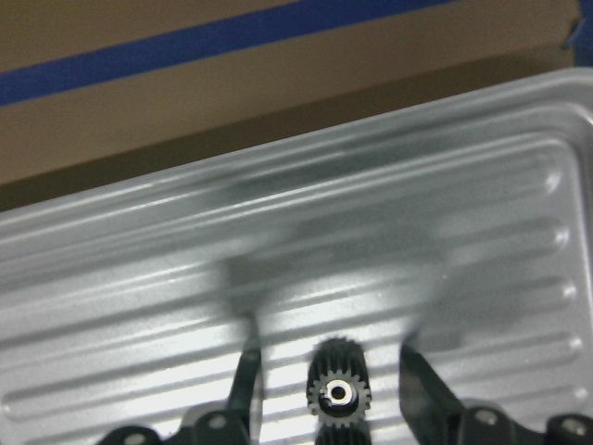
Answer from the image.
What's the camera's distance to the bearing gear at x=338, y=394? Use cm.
Approximately 14.9 cm
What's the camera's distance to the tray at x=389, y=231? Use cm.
Approximately 14.4 cm
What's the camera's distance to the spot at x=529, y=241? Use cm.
Approximately 14.3 cm
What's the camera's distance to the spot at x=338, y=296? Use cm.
Approximately 14.9 cm
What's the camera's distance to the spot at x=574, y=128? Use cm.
Approximately 13.5 cm
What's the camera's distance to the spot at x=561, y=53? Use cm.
Approximately 13.3 cm
